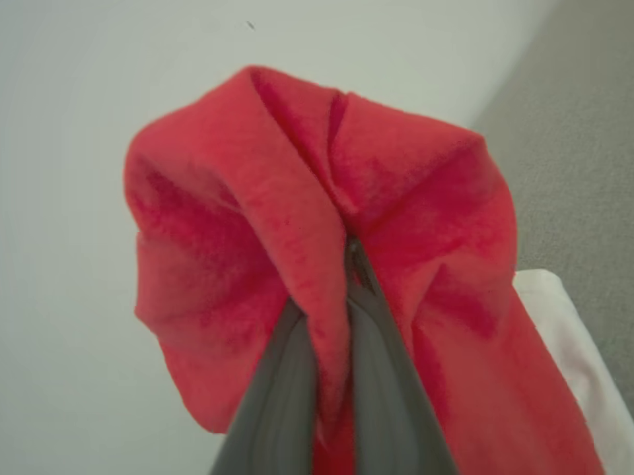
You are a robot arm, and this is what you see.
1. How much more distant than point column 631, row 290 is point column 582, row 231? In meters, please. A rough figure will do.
0.04
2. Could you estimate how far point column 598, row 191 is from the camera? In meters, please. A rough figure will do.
0.21
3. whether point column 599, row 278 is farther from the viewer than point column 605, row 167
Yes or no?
No
